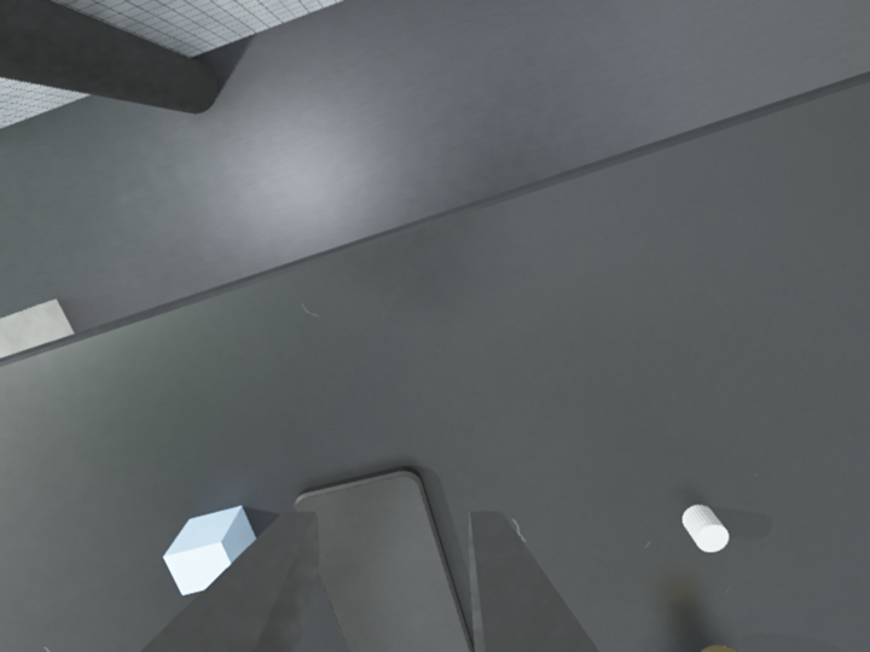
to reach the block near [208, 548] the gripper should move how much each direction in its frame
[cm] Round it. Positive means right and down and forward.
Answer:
-10, 11, 13
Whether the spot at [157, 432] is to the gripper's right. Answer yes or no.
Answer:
no
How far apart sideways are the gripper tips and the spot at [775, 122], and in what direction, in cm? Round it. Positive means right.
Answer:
16
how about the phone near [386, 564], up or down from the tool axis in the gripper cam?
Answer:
down
